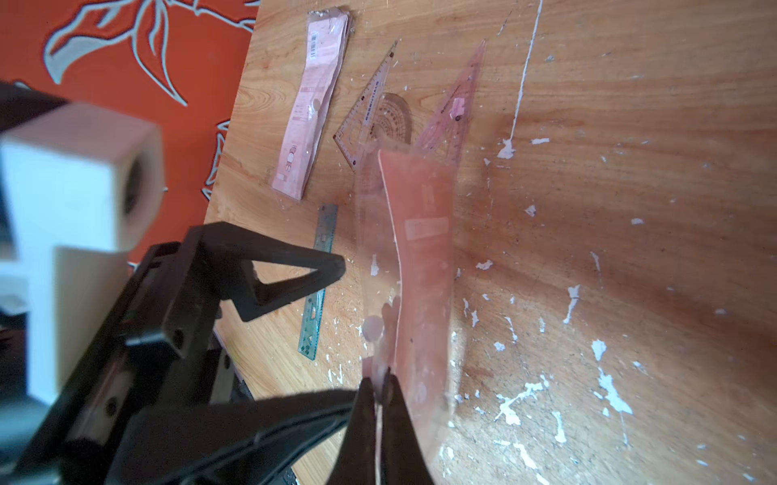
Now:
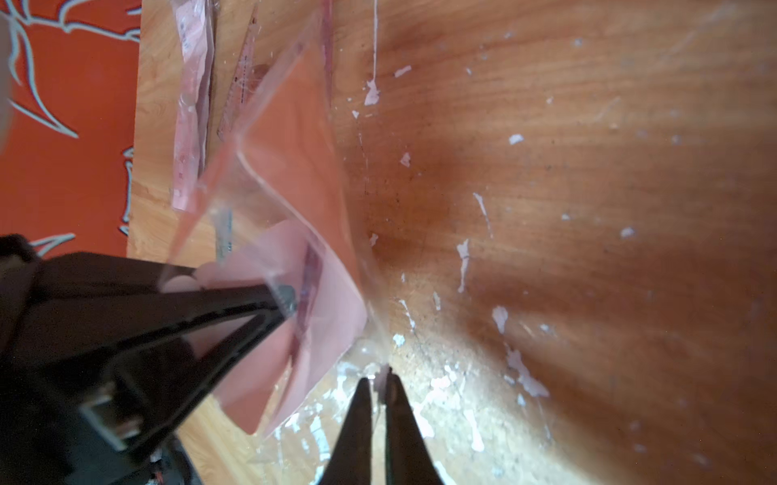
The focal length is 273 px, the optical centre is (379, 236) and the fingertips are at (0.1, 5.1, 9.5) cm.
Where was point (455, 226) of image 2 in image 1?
[569, 273]
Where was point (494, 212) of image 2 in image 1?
[607, 270]
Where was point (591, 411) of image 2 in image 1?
[666, 430]
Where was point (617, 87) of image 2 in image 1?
[732, 208]
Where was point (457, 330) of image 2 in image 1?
[557, 350]
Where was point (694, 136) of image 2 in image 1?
out of view
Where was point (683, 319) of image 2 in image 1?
[753, 381]
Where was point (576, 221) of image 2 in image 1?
[679, 294]
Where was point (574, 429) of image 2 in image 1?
[648, 441]
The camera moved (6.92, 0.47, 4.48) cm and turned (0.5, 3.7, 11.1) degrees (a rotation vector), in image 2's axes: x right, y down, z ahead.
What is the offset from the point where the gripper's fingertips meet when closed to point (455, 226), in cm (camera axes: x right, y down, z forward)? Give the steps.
Same point in image 1: (569, 273)
Lens distortion: small
With the camera's turn undone = (569, 273) rotated by (-0.5, -3.7, -11.1) degrees = (548, 240)
Parallax in x = 548 - 455 = 93 px
Pixels from centre = 548 - 379 = 169 px
Depth = (focal length · move right - pixels from centre · move ahead) / parallax = (273 · 6.92 - 169 · 4.48) / 93 = (1889.16 - 757.12) / 93 = 1132.04 / 93 = 12.2 cm
Right of the camera = (x - centre x) · depth / focal length = (455 - 379) · 12.2 / 273 = 3.4 cm
Down from the camera = (y - centre y) · depth / focal length = (226 - 236) · 12.2 / 273 = -0.4 cm
From the fingertips = (right, down, depth) - fingertips = (3.4, -0.4, 12.2) - (0.1, 5.1, 9.5) = (3.3, -5.5, 2.7) cm
Between the fingers? no
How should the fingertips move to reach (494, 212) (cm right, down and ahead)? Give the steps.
Same point in image 1: (607, 270)
Lens distortion: small
With the camera's turn undone = (607, 270) rotated by (-0.5, -3.7, -11.1) degrees = (581, 230)
Parallax in x = 581 - 494 = 87 px
Pixels from centre = 581 - 379 = 202 px
Depth = (focal length · move right - pixels from centre · move ahead) / parallax = (273 · 6.92 - 202 · 4.48) / 87 = (1889.16 - 904.96) / 87 = 984.2 / 87 = 11.3 cm
Right of the camera = (x - centre x) · depth / focal length = (494 - 379) · 11.3 / 273 = 4.8 cm
Down from the camera = (y - centre y) · depth / focal length = (212 - 236) · 11.3 / 273 = -1.0 cm
From the fingertips = (right, down, depth) - fingertips = (4.8, -1.0, 11.3) - (0.1, 5.1, 9.5) = (4.7, -6.1, 1.8) cm
Between the fingers? no
